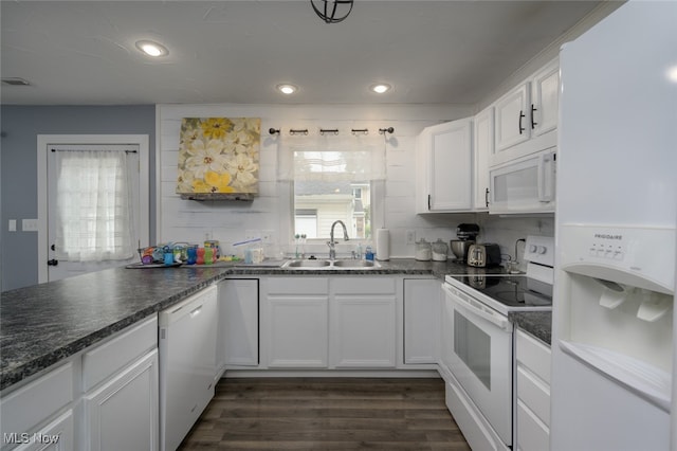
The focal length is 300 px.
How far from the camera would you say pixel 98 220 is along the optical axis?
294 centimetres

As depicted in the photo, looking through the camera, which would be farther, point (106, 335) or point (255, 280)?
point (255, 280)

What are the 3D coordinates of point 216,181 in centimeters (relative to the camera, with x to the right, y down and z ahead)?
(-112, -40, 272)

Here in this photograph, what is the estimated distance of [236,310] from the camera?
238 cm

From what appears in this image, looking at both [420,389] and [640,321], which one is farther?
[420,389]

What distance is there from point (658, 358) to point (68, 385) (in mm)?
1604

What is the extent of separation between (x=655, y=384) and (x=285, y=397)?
2082mm

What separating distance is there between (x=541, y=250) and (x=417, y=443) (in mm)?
1398

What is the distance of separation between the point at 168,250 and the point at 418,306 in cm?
215

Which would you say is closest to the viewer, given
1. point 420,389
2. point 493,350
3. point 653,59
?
point 653,59

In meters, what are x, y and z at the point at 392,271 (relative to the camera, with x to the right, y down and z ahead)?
(0.43, 0.37, 2.37)

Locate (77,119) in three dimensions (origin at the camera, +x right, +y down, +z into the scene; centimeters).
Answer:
(-260, -106, 296)

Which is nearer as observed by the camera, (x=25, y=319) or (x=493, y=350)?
(x=25, y=319)

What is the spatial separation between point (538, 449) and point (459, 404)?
775 millimetres

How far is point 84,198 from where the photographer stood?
116 inches

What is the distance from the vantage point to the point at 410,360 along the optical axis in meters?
2.39

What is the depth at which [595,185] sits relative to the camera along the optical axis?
752mm

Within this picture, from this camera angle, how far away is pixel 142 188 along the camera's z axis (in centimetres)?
295

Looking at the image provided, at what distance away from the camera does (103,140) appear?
296 centimetres

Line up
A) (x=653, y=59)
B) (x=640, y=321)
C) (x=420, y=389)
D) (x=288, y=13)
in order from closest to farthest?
1. (x=653, y=59)
2. (x=640, y=321)
3. (x=288, y=13)
4. (x=420, y=389)

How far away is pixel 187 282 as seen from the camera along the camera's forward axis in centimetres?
186

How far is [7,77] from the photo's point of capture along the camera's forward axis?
93.2 inches

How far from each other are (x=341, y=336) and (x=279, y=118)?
6.95ft
